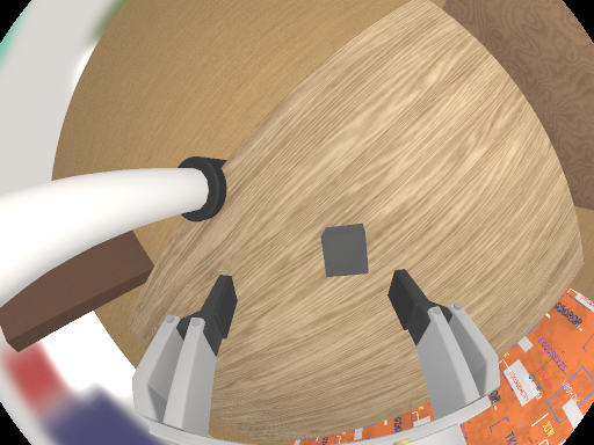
Question: Give the two-axis move, ignoring depth, that centers the gripper on the spot at pixel [413, 102].
A) right 12.4 cm, up 13.6 cm
B) left 12.4 cm, up 13.6 cm
C) left 12.4 cm, down 13.6 cm
D) right 12.4 cm, down 13.6 cm
Answer: A)

Question: How far vertically does the spot at pixel [411, 205] sit from the gripper's forward line, in the gripper's own frame, in centimeters?
Answer: Up 1.7 cm

Question: Exercise: find the lateral displacement from the fingertips to the cube.
A) left 3.6 cm
B) right 3.6 cm
Answer: B)

Question: What lateral offset separates the spot at pixel [444, 240] from the gripper's fingertips?
A) left 16.7 cm
B) right 16.7 cm
Answer: B)

Question: How far forward, along the gripper's axis, is the cube from the tips of the jaws?
A) 7.5 cm
B) 4.0 cm
Answer: A)

Question: Is it a move to the right to line the TCP up with the spot at pixel [411, 205]?
A) No
B) Yes
Answer: B)

Question: Report the distance the spot at pixel [444, 240] lies ahead of the fingertips along the gripper's heading.
A) 5.1 cm
B) 8.6 cm
Answer: B)

